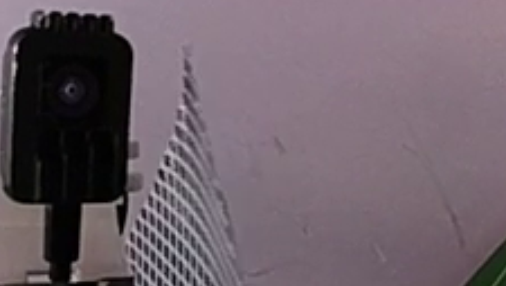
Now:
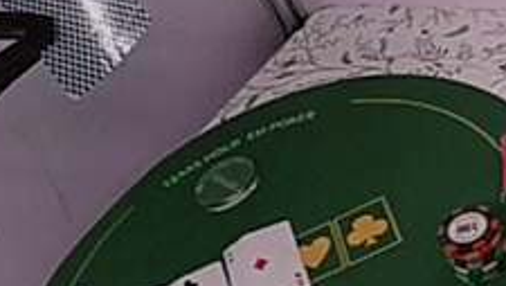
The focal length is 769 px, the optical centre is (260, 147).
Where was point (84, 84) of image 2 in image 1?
moved
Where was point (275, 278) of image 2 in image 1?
out of view
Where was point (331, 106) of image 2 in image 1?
out of view
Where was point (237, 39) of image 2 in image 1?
out of view
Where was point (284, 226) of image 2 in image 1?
out of view
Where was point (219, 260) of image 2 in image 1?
out of view
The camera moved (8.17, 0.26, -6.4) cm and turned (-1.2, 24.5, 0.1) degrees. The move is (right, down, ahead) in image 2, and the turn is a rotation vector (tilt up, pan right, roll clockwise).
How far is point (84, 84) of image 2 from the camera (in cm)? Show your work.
Same point in image 1: it moved, so can't triangulate
Depth ≈ 40.4 cm
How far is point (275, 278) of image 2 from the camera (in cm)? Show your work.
Same point in image 1: out of view, so can't triangulate
Depth ≈ 57.8 cm
